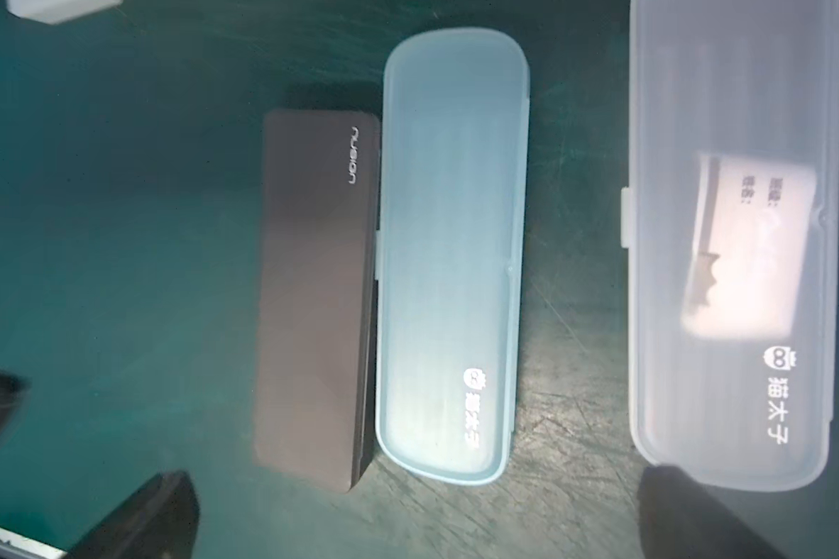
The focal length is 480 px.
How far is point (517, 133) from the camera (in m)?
0.230
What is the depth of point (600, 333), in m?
0.236
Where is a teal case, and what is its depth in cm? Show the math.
Position in the image: (456, 77)
Edges: (377, 252), (520, 258)
Size in the image = √((520 − 377)² + (258 − 252)²) = 143 px
Physical size ≈ 7.5 cm
Depth = focal length × physical size / size in the image = 480 × 7.5 / 143 = 25.2 cm
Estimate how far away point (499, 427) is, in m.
0.239
